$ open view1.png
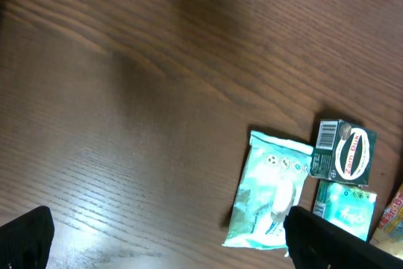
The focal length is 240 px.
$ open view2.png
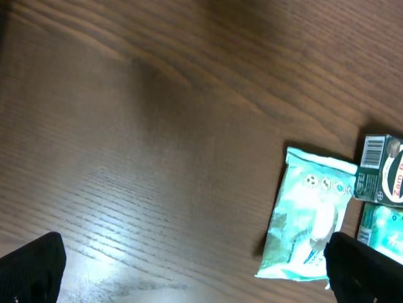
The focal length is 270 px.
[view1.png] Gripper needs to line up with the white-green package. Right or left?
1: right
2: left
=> 1
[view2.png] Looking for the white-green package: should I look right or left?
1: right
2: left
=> 1
